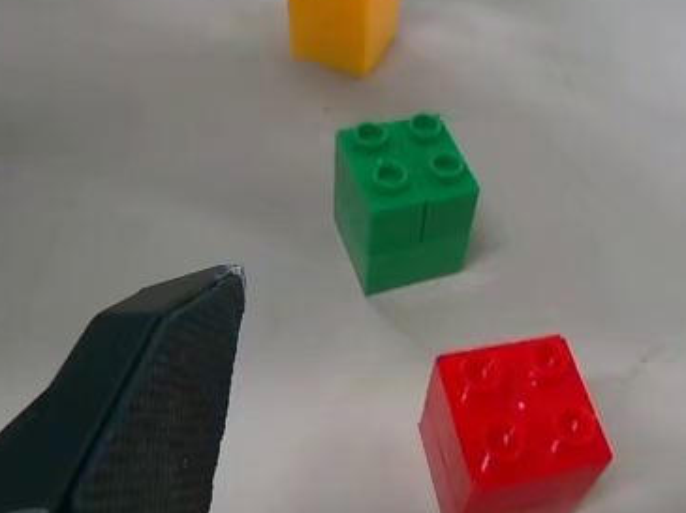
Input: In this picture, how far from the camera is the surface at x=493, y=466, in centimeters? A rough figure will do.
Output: About 14 cm.
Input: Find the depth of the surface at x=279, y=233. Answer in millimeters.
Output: Roughly 213 mm from the viewpoint.
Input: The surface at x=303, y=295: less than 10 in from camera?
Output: Yes.
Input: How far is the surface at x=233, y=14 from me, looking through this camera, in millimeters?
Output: The surface at x=233, y=14 sits about 275 mm away.
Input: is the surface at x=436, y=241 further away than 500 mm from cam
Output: No.
